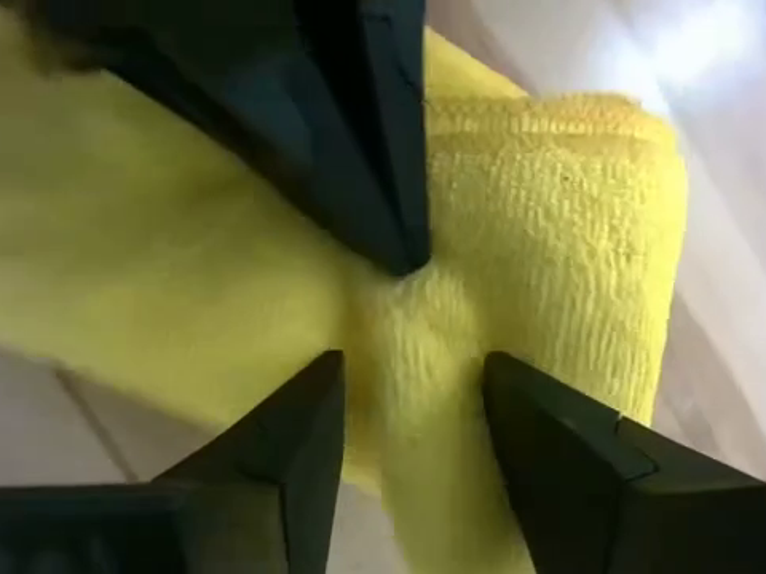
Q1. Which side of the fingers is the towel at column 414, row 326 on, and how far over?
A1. Just about 0.004 m left.

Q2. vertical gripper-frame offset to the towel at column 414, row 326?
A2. I'd say 0.009 m up.

